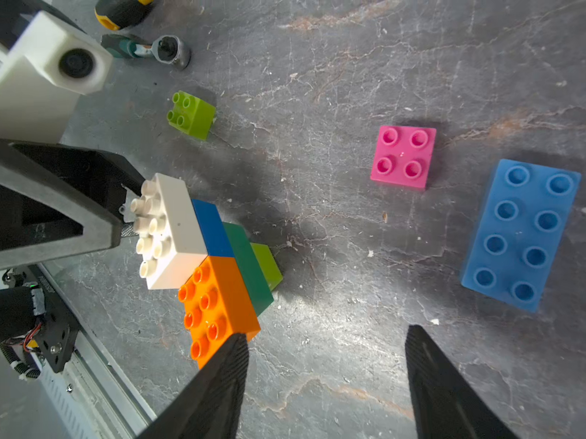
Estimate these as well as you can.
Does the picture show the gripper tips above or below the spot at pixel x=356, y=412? The gripper tips appear above the spot at pixel x=356, y=412 in the picture.
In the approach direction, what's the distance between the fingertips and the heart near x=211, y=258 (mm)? 53 mm more.
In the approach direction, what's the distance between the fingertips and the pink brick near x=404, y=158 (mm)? 79 mm more.
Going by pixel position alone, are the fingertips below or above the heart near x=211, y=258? The fingertips appear below the heart near x=211, y=258 in the camera image.
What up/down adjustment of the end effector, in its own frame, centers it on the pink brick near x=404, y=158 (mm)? Go 50 mm up.
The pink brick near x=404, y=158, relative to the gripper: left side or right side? For the pink brick near x=404, y=158, it's right.
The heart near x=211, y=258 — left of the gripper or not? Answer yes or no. yes
